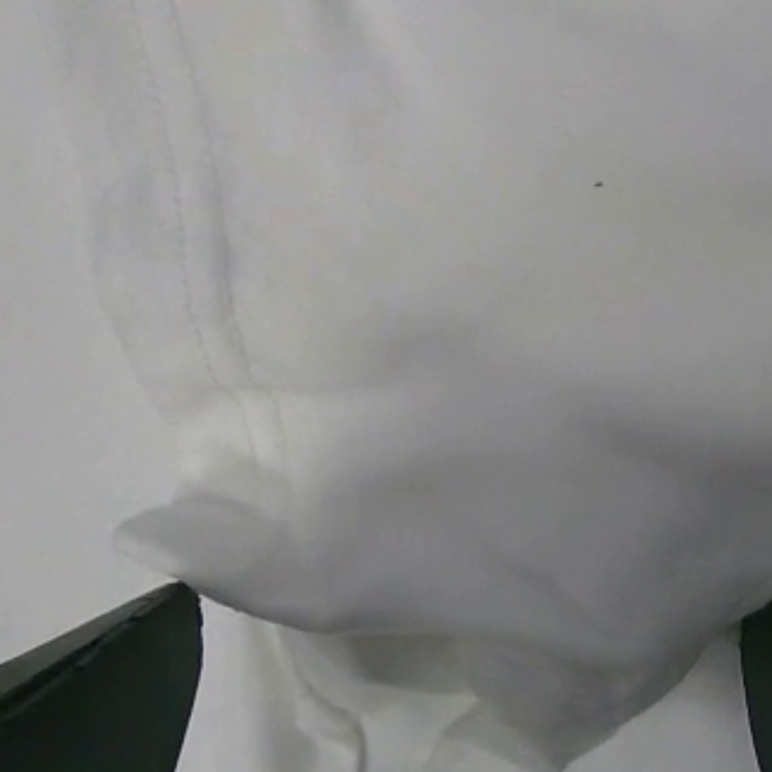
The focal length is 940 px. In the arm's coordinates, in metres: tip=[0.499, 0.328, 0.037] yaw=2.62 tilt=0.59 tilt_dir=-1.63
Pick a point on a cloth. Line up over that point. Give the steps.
Cloth: pixel (237, 254)
Where the gripper would land: (479, 585)
Error right in the picture ≈ -0.044 m
Error up in the picture ≈ 0.052 m
Picture right, in the arm's axes = (cos(yaw), sin(yaw)) = (cos(2.62), sin(2.62)) = (-0.867, 0.498)
Picture up, in the arm's axes = (-sin(yaw), cos(yaw)) = (-0.498, -0.867)
Move = error right × picture right + error up × picture up = -0.044 × (-0.867, 0.498) + 0.052 × (-0.498, -0.867) = (0.012, -0.067) m
New position = tip + move = (0.499, 0.328) + (0.012, -0.067) = (0.511, 0.261) m
Length of the move = √(0.012² + (-0.067)²) = 0.068 m
Lined up before moving (within 0.02 m)? 0.068 ≥ 0.02, so no
